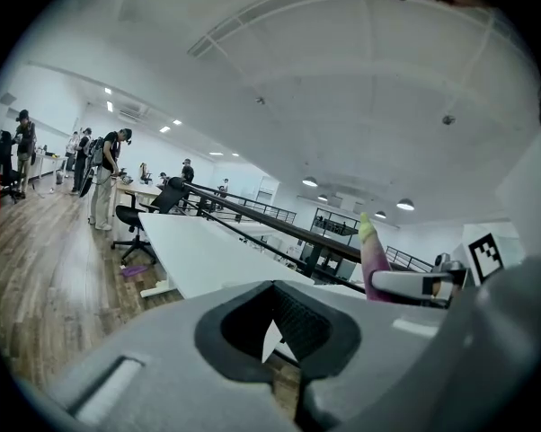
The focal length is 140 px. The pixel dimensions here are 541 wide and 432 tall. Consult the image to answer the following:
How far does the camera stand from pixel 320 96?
2.262m

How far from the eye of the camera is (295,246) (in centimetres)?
945.0

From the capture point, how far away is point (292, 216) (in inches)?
354.98

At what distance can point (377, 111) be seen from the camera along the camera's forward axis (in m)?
1.962

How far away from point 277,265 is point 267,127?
415.5 cm

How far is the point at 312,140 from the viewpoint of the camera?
405.6 cm

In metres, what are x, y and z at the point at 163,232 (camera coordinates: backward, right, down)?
(-0.745, -0.693, 0.102)

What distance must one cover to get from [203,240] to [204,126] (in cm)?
314.8

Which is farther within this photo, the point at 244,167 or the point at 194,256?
the point at 244,167

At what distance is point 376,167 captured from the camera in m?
3.907

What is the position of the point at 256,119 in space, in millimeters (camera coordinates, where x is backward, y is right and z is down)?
(-3340, -404, -2728)

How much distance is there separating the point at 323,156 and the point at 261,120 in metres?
2.693

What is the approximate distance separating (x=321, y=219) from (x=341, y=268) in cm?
378.7

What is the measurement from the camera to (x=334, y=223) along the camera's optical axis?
8415mm

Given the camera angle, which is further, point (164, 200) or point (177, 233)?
point (164, 200)

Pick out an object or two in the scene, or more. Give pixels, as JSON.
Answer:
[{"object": "eggplant", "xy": [375, 268]}, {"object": "office chair", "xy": [134, 224]}]

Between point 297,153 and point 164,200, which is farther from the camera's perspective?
point 297,153

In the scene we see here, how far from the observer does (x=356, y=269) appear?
7.695 meters
